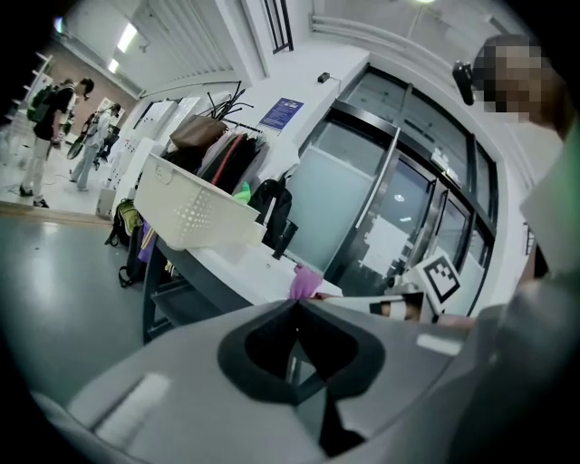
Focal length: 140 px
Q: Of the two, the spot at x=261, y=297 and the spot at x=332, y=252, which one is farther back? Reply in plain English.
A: For the spot at x=261, y=297 versus the spot at x=332, y=252, the deeper object is the spot at x=332, y=252.
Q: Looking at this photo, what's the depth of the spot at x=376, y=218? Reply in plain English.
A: The spot at x=376, y=218 lies at roughly 4.5 ft from the camera.
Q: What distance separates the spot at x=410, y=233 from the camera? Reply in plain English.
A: The spot at x=410, y=233 has a depth from the camera of 4.3 ft.
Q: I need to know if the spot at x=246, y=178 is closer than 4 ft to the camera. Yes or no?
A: yes
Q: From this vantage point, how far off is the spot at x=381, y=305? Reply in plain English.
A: The scene depth at the spot at x=381, y=305 is 0.4 ft.
